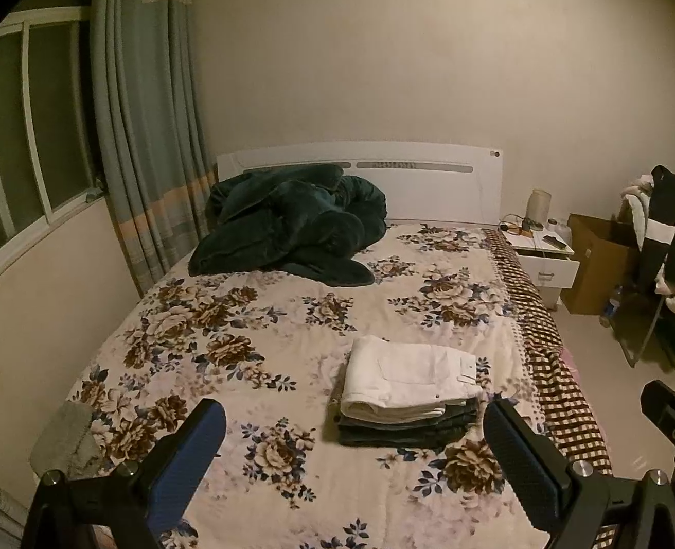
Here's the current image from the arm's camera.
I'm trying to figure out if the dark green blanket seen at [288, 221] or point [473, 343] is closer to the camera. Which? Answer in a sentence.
From the camera's viewpoint, the closer of the dark green blanket seen at [288, 221] and point [473, 343] is point [473, 343].
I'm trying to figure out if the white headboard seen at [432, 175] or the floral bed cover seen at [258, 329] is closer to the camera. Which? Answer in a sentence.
From the camera's viewpoint, the closer of the white headboard seen at [432, 175] and the floral bed cover seen at [258, 329] is the floral bed cover.
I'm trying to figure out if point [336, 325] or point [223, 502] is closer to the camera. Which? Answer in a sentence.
From the camera's viewpoint, the closer of point [336, 325] and point [223, 502] is point [223, 502].
